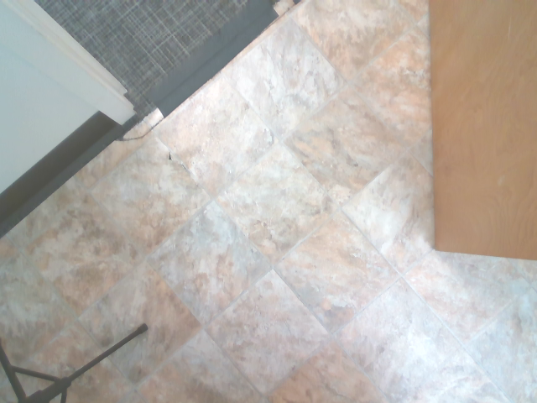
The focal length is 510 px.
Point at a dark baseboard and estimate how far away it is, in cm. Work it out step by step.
Location: (99, 130)
Edge pixels: (48, 153), (69, 178)
Apparent size = √((69 − 48)² + (178 − 153)²) = 33 px
Actual size ≈ 7.0 cm
Depth = focal length × actual size ÷ apparent size = 510 × 7.0 ÷ 33 = 108.2 cm
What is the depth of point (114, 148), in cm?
106.2
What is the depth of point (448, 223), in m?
0.971
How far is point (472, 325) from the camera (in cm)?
104.3
